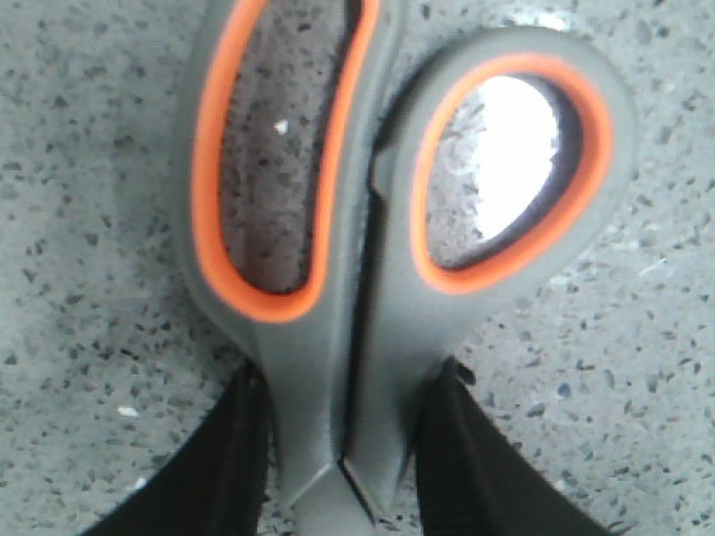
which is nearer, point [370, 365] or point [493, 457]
point [493, 457]
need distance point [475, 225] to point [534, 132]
2.0 centimetres
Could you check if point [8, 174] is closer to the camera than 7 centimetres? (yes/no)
no
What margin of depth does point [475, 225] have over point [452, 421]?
2.5 centimetres
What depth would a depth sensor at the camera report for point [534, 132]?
11.7 centimetres
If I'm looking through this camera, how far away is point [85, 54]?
11.5 centimetres
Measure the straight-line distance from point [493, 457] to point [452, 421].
1.0 centimetres
